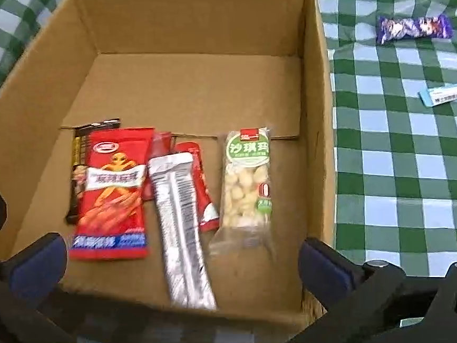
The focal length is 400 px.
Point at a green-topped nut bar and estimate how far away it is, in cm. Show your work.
Position in the image: (248, 195)
Endpoints: (222, 189), (269, 194)
Apparent size = √((269 - 222)² + (194 - 189)²) = 47 px
Actual size ≈ 3.8 cm
Depth = focal length × actual size / apparent size = 400 × 3.8 / 47 = 32.3 cm
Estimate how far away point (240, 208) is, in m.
0.296
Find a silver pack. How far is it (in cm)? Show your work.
Position in the image: (181, 230)
Endpoints: (162, 236), (199, 230)
Apparent size = √((199 - 162)² + (236 - 230)²) = 37 px
Actual size ≈ 3.0 cm
Depth = focal length × actual size / apparent size = 400 × 3.0 / 37 = 32.4 cm
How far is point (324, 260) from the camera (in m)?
0.110
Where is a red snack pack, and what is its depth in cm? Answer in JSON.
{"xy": [113, 195], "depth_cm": 32.8}
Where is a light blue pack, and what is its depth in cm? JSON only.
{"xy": [452, 93], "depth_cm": 38.2}
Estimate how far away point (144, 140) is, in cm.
36.7
